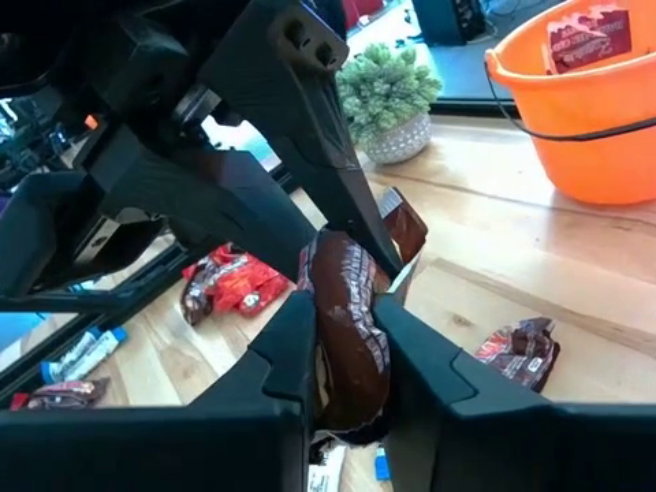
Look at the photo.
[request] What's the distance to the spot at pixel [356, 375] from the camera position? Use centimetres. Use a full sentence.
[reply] Looking through the camera, the spot at pixel [356, 375] is about 8.6cm away.
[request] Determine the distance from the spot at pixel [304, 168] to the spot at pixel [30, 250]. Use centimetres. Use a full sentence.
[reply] The direct distance between the spot at pixel [304, 168] and the spot at pixel [30, 250] works out to 9.3cm.
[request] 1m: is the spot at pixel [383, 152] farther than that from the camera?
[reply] No
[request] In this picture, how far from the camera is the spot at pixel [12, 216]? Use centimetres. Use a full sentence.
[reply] The camera sees the spot at pixel [12, 216] at a depth of 13.9cm.
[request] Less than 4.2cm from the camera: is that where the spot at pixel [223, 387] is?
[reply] No
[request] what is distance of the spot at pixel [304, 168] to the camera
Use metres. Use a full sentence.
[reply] Measured from the camera, the spot at pixel [304, 168] is 0.122m away.
